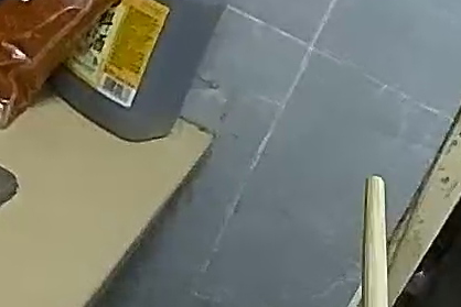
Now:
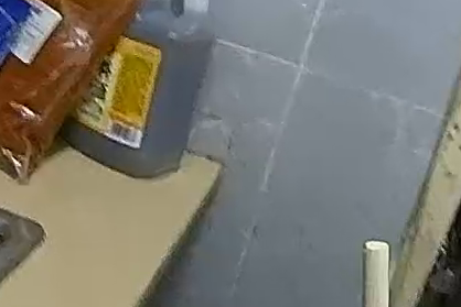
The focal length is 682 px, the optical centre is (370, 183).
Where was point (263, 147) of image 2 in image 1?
[258, 125]
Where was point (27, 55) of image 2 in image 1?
out of view
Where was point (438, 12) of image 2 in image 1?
out of view
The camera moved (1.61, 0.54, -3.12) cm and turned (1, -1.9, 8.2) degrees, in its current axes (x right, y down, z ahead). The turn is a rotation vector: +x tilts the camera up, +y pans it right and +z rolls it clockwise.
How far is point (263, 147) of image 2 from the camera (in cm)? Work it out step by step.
Same point in image 1: (258, 125)
Lens distortion: small
Corrected for the turn = (258, 125) rotated by (-1, 1.9, -8.2) degrees = (275, 152)
Parallax in x = 275 − 263 = 12 px
Pixels from centre = 275 − 370 = -95 px
Depth = (focal length × move right − pixels from centre × move ahead) / parallax = (682 × 1.61 − (-95) × (-3.12)) / 12 = (1098.02 − 296.4) / 12 = 801.62 / 12 = 66.8 cm
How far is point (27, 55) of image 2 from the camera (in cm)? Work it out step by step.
Same point in image 1: out of view, so can't triangulate
Estimated depth ≈ 50.1 cm
